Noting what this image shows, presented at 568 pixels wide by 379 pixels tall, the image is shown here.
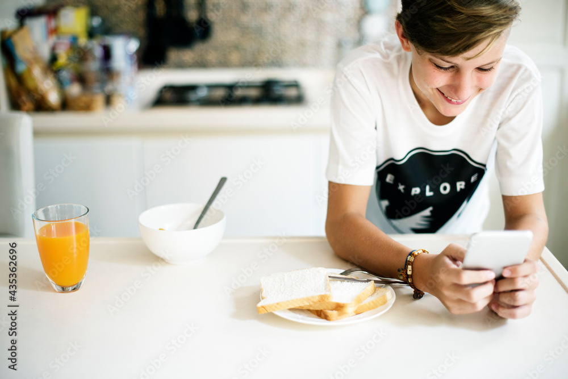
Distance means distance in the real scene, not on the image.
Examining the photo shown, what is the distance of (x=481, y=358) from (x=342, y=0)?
2226 mm

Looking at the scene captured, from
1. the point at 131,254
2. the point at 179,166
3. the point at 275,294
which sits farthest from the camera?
the point at 179,166

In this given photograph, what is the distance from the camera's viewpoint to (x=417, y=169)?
3.91 ft

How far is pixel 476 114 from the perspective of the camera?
1.12 meters

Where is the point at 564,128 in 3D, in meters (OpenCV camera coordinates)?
(1.21, -0.27, 2.04)

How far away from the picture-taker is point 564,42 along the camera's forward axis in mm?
1956

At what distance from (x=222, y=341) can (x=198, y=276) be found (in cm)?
22

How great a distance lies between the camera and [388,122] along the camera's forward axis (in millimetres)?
1139

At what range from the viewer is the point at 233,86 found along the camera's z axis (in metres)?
2.31

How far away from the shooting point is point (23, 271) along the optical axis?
3.06ft

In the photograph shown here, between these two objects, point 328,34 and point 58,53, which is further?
point 328,34

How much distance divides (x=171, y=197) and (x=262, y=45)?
42.5 inches

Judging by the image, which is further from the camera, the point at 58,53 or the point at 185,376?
the point at 58,53

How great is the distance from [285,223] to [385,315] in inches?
49.2

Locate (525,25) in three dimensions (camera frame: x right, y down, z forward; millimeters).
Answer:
(1002, -680, 1958)

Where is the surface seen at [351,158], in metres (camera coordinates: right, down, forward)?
(0.15, -0.07, 1.07)

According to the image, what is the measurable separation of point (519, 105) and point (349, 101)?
1.25 ft

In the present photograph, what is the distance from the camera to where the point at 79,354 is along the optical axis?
27.1 inches

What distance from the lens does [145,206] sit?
201 cm

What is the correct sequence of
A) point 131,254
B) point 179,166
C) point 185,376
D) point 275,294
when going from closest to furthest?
1. point 185,376
2. point 275,294
3. point 131,254
4. point 179,166

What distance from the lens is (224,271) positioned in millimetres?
933

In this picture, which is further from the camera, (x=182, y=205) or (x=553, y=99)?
(x=553, y=99)

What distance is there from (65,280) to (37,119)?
1.36 meters
